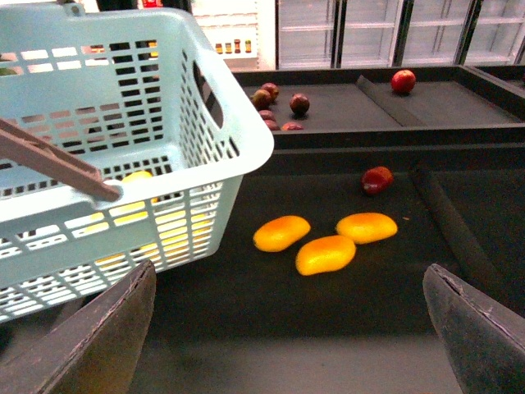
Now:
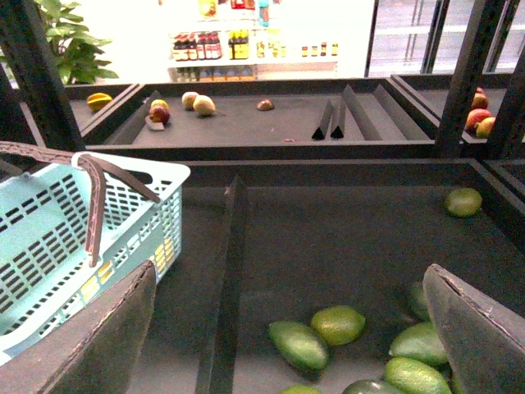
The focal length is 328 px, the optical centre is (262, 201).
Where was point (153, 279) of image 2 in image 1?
on the gripper
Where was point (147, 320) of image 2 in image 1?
on the gripper
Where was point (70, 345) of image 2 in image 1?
on the gripper
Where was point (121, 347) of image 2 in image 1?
on the gripper
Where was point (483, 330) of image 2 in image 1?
on the gripper
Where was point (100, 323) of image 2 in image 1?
on the gripper
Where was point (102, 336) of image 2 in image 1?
on the gripper
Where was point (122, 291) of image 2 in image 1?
on the gripper
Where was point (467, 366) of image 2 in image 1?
on the gripper
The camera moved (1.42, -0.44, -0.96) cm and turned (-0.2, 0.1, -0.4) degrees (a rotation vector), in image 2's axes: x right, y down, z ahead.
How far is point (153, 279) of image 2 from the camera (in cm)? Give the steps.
Match in image 1: it moves with the camera, so can't triangulate
Estimated depth: about 9.7 cm
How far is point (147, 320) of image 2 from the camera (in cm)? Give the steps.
Match in image 1: it moves with the camera, so can't triangulate
Estimated depth: about 9.2 cm
